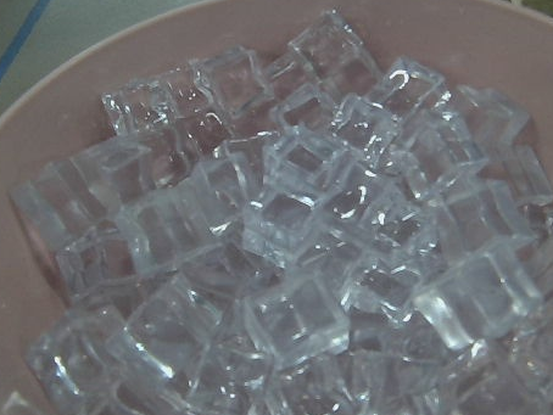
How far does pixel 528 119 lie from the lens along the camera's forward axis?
0.727ft

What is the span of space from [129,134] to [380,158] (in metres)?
0.098

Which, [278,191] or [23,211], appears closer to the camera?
[23,211]

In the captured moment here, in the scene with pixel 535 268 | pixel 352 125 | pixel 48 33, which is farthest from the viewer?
pixel 48 33

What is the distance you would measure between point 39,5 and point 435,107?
13.76 inches

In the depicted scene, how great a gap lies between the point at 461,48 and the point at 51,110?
0.544 ft

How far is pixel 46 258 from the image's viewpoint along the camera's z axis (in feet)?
0.650

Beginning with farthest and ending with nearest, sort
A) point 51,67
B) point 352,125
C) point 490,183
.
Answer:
1. point 51,67
2. point 352,125
3. point 490,183

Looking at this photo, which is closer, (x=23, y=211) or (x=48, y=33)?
(x=23, y=211)

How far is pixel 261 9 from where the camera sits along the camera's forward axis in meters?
0.240

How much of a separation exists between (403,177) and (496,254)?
51mm

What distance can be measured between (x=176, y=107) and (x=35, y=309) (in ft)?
0.311

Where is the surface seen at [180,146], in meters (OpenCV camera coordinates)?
(-0.038, -0.024, 0.227)

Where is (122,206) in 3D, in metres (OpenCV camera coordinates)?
(-0.057, 0.000, 0.208)

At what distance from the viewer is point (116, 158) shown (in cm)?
21.1

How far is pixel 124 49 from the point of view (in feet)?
0.712

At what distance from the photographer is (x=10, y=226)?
0.613ft

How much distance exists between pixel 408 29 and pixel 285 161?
8.4 cm

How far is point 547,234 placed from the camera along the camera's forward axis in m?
0.192

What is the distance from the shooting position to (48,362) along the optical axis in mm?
164

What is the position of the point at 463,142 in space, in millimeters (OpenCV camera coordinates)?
(71, -24, 214)

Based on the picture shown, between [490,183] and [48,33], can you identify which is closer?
[490,183]

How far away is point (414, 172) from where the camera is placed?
21.6 cm
